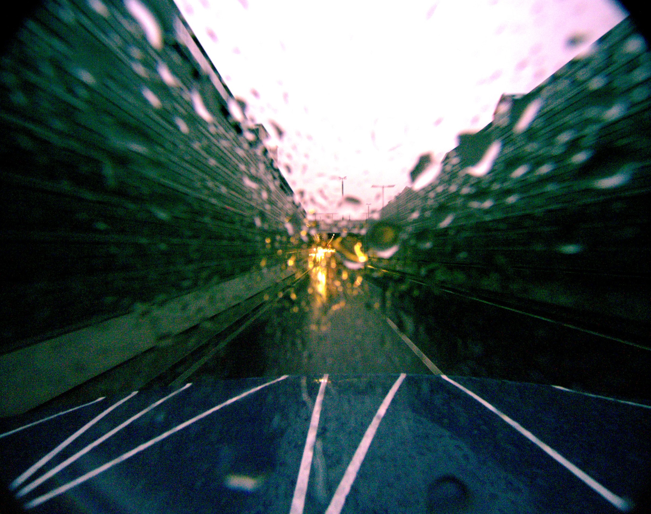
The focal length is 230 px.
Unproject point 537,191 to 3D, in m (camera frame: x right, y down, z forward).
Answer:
(5.49, -1.76, 5.96)

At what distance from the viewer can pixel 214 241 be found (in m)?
5.71

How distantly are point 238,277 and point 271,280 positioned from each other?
4043mm

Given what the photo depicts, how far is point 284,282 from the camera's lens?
46.0 ft

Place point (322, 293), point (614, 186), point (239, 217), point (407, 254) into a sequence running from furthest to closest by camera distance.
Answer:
point (407, 254) → point (322, 293) → point (239, 217) → point (614, 186)

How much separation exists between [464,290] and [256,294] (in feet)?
26.8

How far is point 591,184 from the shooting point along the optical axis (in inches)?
188

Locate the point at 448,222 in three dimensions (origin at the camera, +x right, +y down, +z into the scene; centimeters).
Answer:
(559, -170, 1050)

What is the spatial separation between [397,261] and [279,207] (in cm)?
1028

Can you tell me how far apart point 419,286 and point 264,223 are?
934cm

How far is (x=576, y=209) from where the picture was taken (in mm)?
5073

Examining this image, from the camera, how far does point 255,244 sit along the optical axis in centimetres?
895

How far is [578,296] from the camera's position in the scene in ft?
16.0

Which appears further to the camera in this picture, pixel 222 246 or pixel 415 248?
pixel 415 248

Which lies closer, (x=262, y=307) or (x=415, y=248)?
(x=262, y=307)

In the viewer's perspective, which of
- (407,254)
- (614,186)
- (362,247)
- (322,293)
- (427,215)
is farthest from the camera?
(362,247)

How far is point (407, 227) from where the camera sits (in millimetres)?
16078

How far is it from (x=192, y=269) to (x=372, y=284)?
9419mm

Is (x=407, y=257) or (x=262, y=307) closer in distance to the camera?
(x=262, y=307)

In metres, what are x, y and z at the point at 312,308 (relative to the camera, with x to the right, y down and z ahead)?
(-0.46, 1.58, 7.47)

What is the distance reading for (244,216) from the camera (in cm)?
772

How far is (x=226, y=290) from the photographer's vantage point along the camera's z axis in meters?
6.21

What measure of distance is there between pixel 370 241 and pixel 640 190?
2633cm
